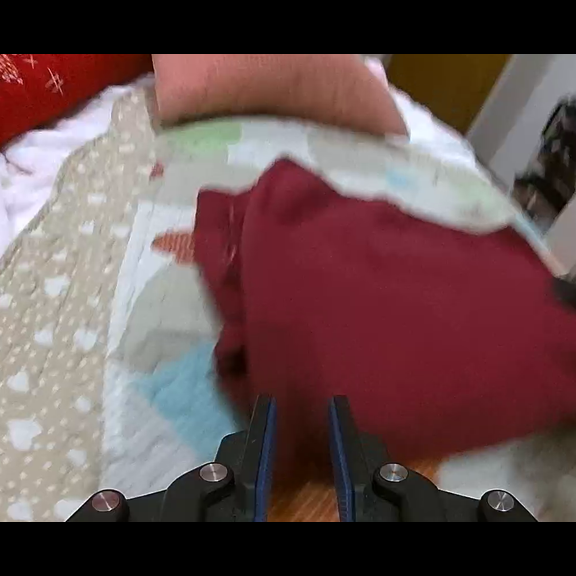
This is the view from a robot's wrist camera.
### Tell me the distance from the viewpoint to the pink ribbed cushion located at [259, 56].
Its depth is about 363 mm.

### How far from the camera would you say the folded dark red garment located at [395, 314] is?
That's 205 mm.

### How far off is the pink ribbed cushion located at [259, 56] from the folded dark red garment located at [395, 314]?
Estimated: 351 mm.

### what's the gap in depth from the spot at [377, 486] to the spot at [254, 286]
Depth difference is 113 mm.

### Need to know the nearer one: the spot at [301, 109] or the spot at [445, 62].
The spot at [301, 109] is closer to the camera.

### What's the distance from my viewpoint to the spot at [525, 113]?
2109 mm, roughly.

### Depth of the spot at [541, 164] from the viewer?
Approximately 1739 mm.

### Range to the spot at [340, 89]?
Roughly 445 mm.

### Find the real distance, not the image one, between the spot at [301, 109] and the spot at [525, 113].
About 2760 mm.

